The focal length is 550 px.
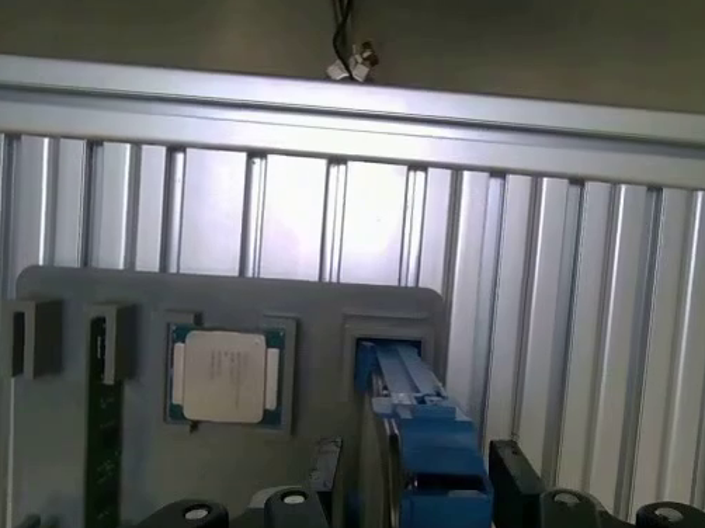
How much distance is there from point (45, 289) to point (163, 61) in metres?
0.953

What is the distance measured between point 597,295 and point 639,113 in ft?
0.305

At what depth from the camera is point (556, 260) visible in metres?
0.273

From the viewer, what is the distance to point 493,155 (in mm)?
272

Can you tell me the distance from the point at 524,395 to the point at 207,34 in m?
1.043

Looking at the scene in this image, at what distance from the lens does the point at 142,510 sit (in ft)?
0.886

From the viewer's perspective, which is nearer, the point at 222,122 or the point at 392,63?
the point at 222,122

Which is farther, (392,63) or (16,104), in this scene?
(392,63)

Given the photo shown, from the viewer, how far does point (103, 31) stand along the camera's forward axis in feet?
3.611

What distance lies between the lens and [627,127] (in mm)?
270

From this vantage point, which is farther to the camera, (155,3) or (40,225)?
(155,3)

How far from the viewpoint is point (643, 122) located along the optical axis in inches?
10.61

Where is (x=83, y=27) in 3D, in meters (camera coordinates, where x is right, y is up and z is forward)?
(-0.520, 0.458, 1.101)

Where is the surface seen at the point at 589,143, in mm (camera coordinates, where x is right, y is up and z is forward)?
(118, 60, 273)

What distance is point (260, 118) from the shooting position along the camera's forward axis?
275 millimetres

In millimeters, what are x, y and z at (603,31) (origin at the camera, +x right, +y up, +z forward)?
(499, 463, 1089)

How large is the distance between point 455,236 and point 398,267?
0.032 m

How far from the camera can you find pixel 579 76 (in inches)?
42.83

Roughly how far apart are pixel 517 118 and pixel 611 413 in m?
0.156

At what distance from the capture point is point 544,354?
27.3 cm

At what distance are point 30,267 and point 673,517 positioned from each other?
28.0cm
